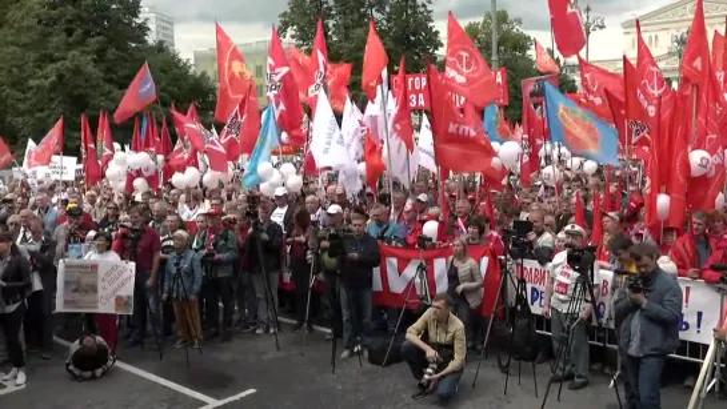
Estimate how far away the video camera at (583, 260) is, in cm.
682.0
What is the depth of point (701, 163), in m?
8.117
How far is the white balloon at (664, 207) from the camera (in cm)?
791.0
